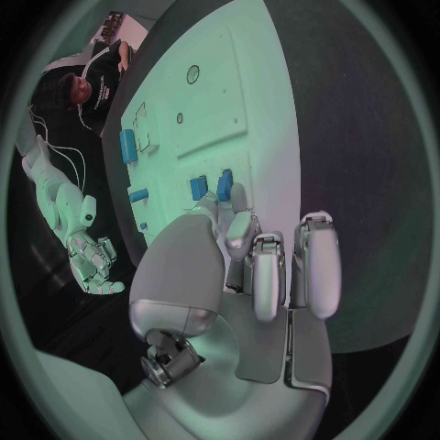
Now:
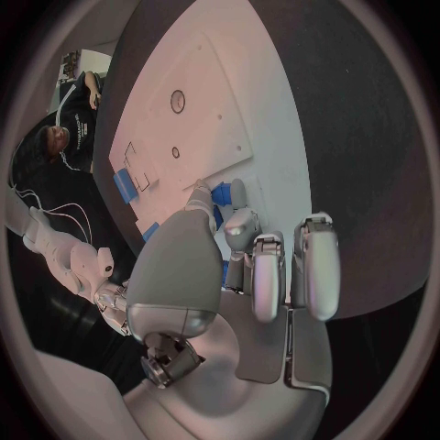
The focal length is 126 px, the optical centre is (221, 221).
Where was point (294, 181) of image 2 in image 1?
[285, 165]
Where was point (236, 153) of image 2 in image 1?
[232, 125]
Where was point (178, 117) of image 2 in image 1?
[189, 87]
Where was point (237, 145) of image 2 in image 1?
[234, 117]
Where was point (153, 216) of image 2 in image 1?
[145, 181]
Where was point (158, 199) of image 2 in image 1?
[153, 165]
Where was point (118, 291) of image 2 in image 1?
[92, 244]
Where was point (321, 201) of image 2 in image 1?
[311, 194]
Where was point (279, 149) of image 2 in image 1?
[273, 130]
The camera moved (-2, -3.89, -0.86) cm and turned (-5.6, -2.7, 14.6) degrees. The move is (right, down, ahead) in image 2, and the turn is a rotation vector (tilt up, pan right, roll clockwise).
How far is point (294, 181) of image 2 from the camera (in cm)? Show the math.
Match in image 1: (285, 165)
Lens distortion: too large to triangulate
Depth ≈ 11.3 cm
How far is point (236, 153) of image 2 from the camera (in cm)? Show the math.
Match in image 1: (232, 125)
Lens distortion: too large to triangulate
Depth ≈ 11.7 cm
